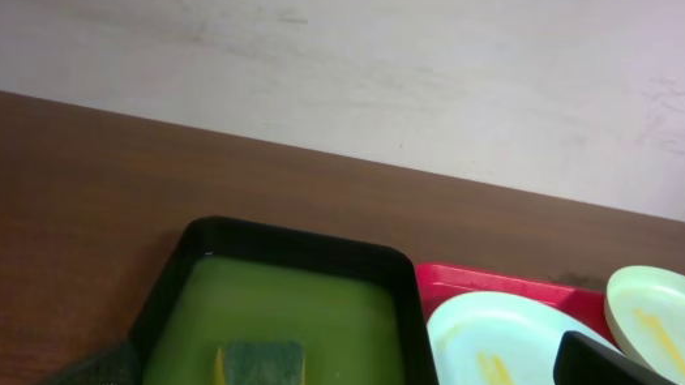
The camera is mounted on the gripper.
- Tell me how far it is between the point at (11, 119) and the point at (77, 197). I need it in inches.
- 8.0 in.
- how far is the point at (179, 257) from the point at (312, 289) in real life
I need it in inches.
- 4.3 in.
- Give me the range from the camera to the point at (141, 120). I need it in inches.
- 23.4 in.
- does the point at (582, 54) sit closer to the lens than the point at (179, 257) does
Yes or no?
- No.
